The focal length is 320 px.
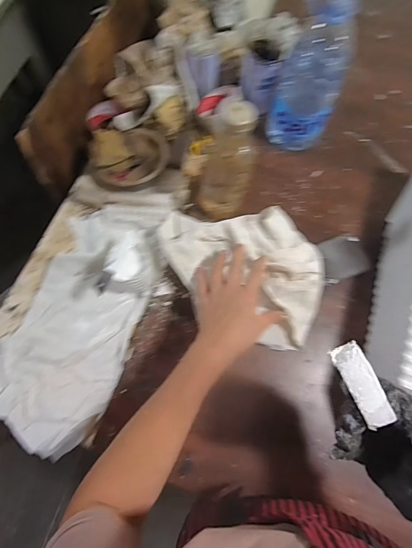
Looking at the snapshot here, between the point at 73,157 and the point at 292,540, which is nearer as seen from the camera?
the point at 292,540

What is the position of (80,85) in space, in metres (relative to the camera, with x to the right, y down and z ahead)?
(-0.232, -0.349, 0.583)

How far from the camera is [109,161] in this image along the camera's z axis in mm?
571

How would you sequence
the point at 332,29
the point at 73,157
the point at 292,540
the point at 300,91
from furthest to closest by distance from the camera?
the point at 73,157 > the point at 300,91 > the point at 332,29 > the point at 292,540

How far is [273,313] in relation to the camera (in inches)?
18.69

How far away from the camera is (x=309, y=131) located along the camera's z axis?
1.906 feet

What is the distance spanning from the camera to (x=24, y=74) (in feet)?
5.606

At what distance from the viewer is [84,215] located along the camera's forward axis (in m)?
0.597

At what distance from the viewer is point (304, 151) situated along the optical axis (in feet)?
2.093

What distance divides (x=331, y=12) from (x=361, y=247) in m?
0.350

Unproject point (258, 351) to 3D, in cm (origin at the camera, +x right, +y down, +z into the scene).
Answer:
(8.2, 12.1, 51.0)

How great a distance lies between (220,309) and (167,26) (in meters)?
0.571

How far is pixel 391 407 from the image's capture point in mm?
292

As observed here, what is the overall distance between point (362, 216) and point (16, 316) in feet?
2.103

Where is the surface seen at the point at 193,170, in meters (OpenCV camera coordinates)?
(-0.025, -0.207, 0.637)

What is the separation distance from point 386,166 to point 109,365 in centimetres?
62.9

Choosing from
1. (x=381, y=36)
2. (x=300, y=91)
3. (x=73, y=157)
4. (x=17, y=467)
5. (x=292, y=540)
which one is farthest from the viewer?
(x=17, y=467)

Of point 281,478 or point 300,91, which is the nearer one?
point 281,478

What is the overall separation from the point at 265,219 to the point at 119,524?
0.434m

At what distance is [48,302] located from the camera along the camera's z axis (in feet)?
1.790

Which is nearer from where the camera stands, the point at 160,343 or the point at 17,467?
the point at 160,343

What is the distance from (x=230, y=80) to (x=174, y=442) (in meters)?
0.678

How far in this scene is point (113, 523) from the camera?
30.2 centimetres
